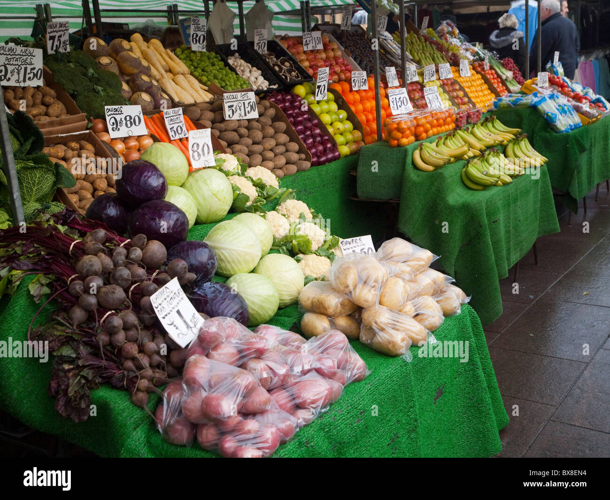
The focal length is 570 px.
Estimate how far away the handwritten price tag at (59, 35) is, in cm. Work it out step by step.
Edges: (53, 22), (53, 53)
Physical span ≈ 21.8 cm
Span in pixels = 53 − 22 = 31 px
Distance = focal length × physical span ÷ span in pixels = 570 × 21.8 ÷ 31 = 400.8 cm
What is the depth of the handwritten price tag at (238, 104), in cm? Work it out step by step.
Edges: (223, 105), (256, 105)
Physical span ≈ 24.8 cm
Span in pixels = 256 − 223 = 33 px
Distance = focal length × physical span ÷ span in pixels = 570 × 24.8 ÷ 33 = 428.4 cm
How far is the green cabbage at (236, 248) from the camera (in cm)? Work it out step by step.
Edges: (223, 220), (245, 272)
Physical span ≈ 24.1 cm
Span in pixels = √((245 − 223)² + (272 − 220)²) = 56 px
Distance = focal length × physical span ÷ span in pixels = 570 × 24.1 ÷ 56 = 245.3 cm
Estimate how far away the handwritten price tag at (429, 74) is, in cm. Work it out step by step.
Edges: (429, 64), (429, 81)
Physical span ≈ 16.9 cm
Span in pixels = 81 − 64 = 17 px
Distance = focal length × physical span ÷ span in pixels = 570 × 16.9 ÷ 17 = 566.6 cm
